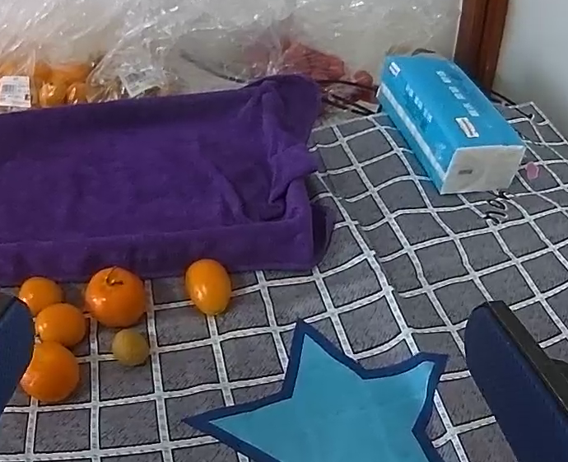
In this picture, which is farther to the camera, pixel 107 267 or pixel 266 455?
pixel 107 267

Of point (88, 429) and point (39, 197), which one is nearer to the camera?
point (88, 429)

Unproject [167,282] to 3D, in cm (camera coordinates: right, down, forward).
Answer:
(-8.6, 4.0, 37.2)

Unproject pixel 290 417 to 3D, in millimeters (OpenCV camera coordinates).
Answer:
(5, 114, 294)

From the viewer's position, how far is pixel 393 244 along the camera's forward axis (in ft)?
1.296

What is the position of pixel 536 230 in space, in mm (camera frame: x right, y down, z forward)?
(221, 6, 406)

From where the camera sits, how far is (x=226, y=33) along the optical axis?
49.2 centimetres

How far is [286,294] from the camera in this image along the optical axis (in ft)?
1.206

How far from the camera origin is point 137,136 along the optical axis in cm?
49.6

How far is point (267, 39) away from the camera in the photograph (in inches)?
19.97

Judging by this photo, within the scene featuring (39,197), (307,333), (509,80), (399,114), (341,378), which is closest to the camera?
(341,378)

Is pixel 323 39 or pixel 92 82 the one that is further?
pixel 323 39

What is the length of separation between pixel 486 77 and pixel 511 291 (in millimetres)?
466

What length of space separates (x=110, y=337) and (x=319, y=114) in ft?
1.060

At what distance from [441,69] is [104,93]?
36.6cm

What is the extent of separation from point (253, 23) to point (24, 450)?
0.427 metres

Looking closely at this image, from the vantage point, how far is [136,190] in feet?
1.434

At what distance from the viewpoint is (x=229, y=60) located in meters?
0.529

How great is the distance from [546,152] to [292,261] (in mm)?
332

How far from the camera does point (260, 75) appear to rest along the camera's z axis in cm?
54.5

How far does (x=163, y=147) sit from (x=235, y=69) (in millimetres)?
130

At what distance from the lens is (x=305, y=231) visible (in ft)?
1.224

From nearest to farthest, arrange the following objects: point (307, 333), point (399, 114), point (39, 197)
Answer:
point (307, 333) < point (39, 197) < point (399, 114)
